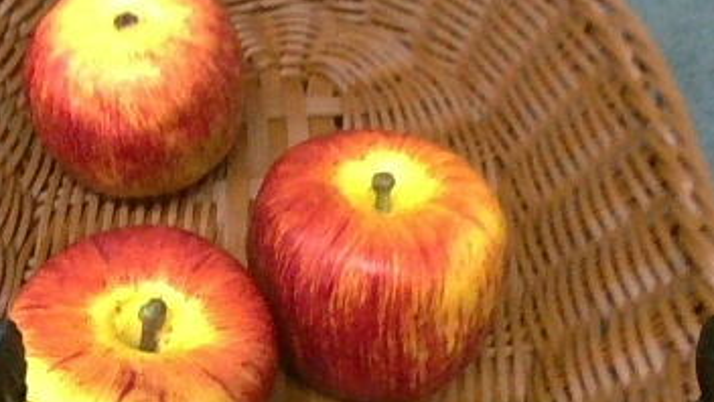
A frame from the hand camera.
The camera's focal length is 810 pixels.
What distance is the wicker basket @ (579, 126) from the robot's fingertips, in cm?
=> 19.0 cm.
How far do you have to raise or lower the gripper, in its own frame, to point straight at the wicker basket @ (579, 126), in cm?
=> Down by 5.4 cm.
